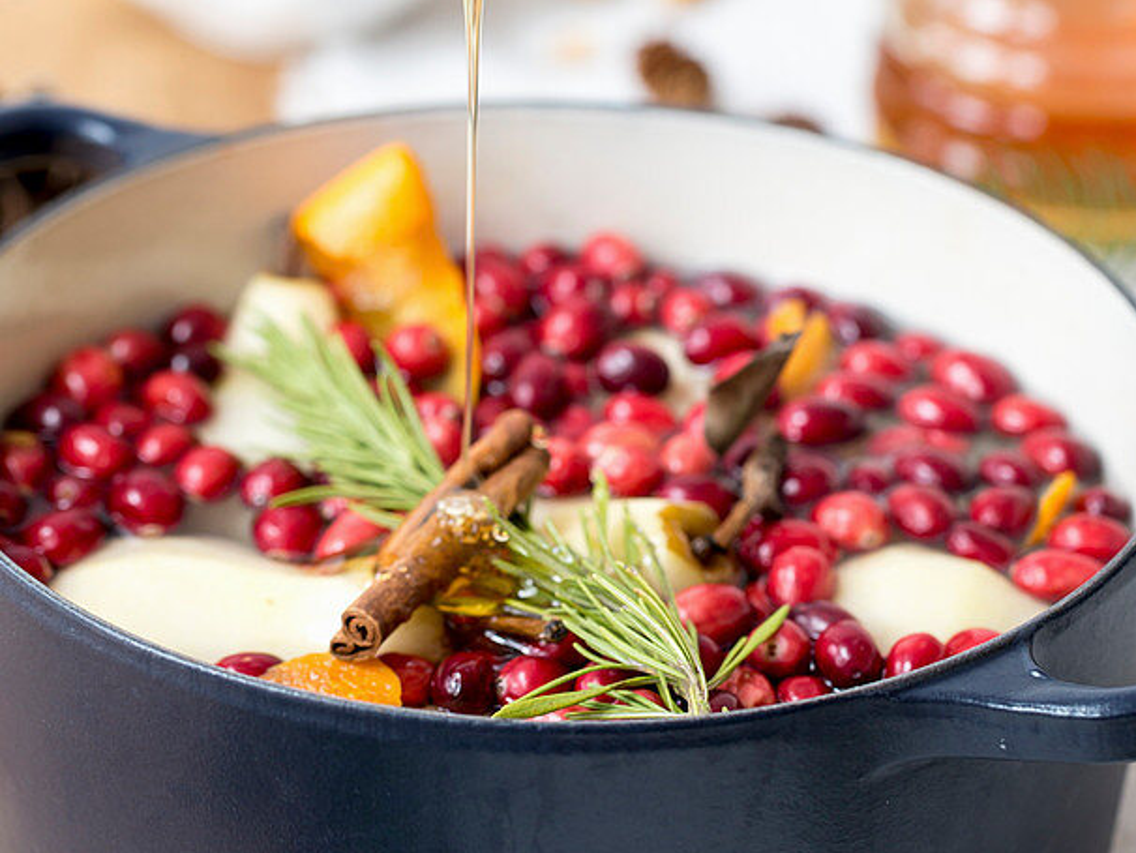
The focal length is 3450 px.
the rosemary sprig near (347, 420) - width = 3.2 centimeters
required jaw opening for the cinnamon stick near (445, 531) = 1.4 centimeters
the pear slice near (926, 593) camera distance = 67.3 centimeters
